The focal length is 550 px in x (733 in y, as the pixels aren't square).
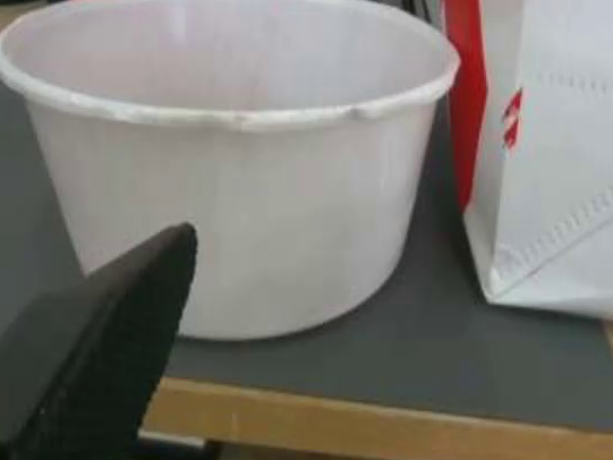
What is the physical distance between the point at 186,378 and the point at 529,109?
17.0 centimetres

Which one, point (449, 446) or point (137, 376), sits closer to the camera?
point (137, 376)

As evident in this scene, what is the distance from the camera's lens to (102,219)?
0.757 feet

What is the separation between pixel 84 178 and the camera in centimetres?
22.4

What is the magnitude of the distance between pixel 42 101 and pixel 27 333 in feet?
0.469

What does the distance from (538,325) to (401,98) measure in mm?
115

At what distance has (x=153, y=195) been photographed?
0.213 meters

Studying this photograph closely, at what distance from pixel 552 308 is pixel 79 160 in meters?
0.213

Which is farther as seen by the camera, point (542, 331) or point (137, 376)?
point (542, 331)

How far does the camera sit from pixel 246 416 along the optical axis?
219 mm

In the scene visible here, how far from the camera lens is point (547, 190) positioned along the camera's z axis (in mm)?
242

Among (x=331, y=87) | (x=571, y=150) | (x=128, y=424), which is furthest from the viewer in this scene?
(x=331, y=87)

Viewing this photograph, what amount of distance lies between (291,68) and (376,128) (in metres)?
0.201

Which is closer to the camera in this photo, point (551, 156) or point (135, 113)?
point (135, 113)

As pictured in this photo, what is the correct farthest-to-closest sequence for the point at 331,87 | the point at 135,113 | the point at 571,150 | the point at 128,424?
the point at 331,87, the point at 571,150, the point at 135,113, the point at 128,424

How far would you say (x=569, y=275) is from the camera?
248 millimetres

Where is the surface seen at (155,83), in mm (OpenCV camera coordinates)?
(-99, -74, 389)

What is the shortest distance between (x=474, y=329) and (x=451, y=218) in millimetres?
99

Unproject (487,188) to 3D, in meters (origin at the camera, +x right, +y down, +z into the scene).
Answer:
(0.090, -0.015, 0.263)

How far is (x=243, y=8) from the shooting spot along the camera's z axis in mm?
404

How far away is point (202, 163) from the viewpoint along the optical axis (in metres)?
0.204

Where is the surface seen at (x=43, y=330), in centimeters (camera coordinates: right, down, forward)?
(-3.8, 1.1, 8.7)

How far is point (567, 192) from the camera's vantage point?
0.786 ft
